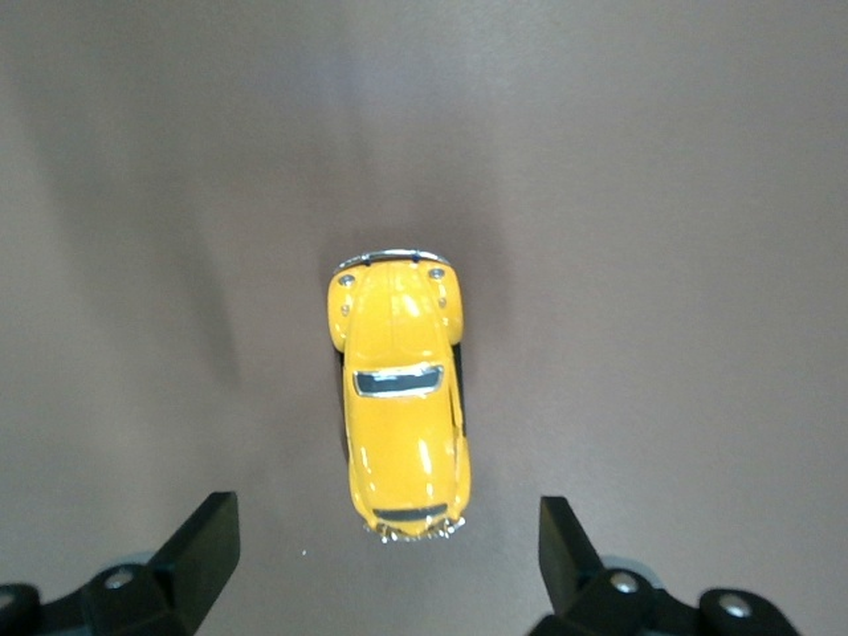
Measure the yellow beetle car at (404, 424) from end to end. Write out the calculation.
True span ≈ 10.8 cm
Opposite edges: (390, 249), (414, 538)
Span in the image = √((414 - 390)² + (538 - 249)²) = 290 px
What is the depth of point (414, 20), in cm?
17.5
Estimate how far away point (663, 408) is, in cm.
20.7
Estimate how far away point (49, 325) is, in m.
0.193
